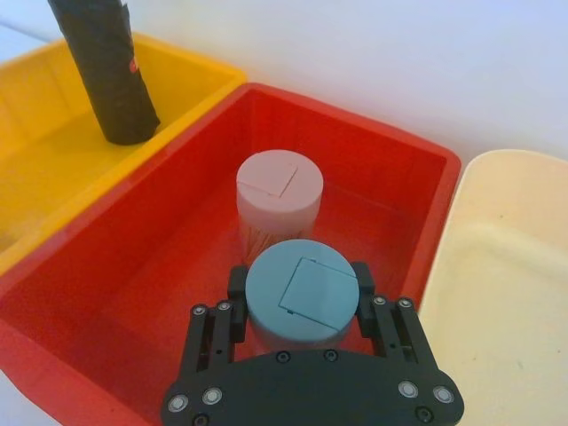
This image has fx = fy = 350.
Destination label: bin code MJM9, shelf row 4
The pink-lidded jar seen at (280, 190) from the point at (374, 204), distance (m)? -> distance from the pink-lidded jar seen at (280, 190) to the point at (374, 204) is roughly 0.129 metres
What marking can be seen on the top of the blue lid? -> a square-like outline
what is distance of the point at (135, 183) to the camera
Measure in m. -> The z-distance from the camera to the point at (135, 183) is 0.208 metres.
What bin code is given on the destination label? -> MJM9
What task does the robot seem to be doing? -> It seems to be picking up or placing a container in a bin.
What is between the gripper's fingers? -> a round container with a blue lid
